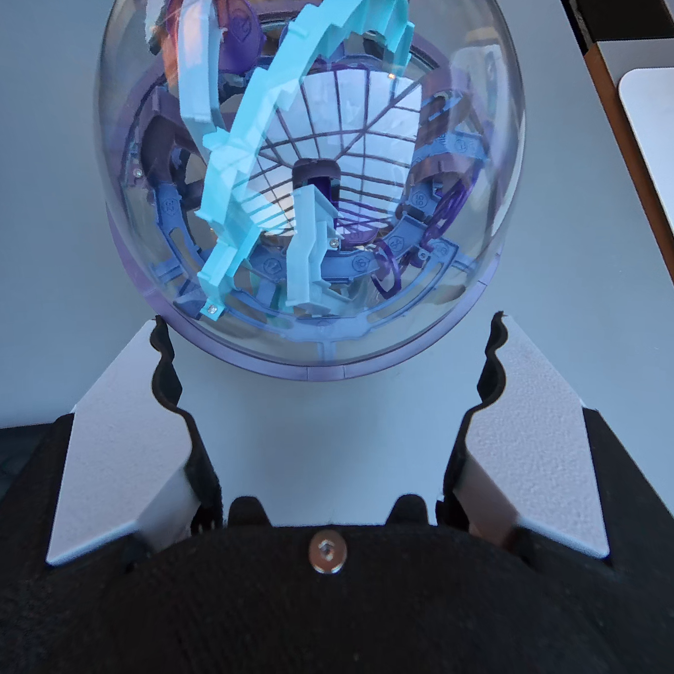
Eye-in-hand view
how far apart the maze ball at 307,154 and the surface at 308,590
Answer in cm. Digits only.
10.1
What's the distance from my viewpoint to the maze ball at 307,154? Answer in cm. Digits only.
9.2
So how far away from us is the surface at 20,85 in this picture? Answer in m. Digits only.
0.229
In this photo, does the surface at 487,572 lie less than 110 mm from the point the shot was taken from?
Yes.
